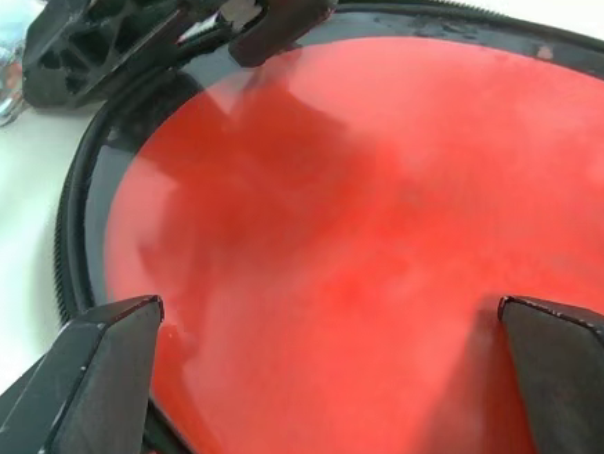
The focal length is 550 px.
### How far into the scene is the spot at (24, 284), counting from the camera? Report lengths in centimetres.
13.4 centimetres.

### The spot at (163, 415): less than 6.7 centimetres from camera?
No.

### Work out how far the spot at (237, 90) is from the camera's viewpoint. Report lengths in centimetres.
15.8 centimetres.

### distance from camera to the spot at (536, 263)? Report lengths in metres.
0.118 metres.

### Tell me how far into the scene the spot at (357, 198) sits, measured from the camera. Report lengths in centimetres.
13.2 centimetres.

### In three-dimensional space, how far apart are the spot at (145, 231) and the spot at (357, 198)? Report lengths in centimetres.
5.0 centimetres.

